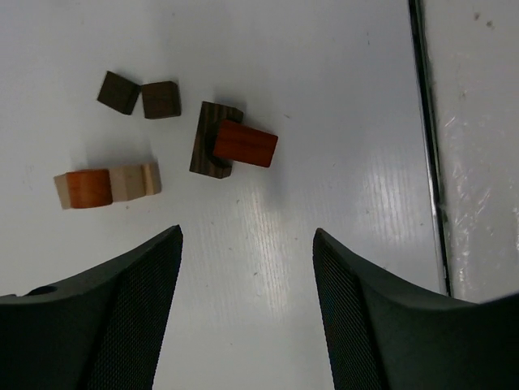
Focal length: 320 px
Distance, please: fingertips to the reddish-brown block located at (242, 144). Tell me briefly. 13.2 cm from the fingertips.
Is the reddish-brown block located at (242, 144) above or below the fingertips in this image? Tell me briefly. The reddish-brown block located at (242, 144) appears above the fingertips in the image.
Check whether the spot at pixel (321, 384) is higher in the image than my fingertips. No.
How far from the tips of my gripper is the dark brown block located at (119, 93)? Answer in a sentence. The dark brown block located at (119, 93) is 21.5 cm away.
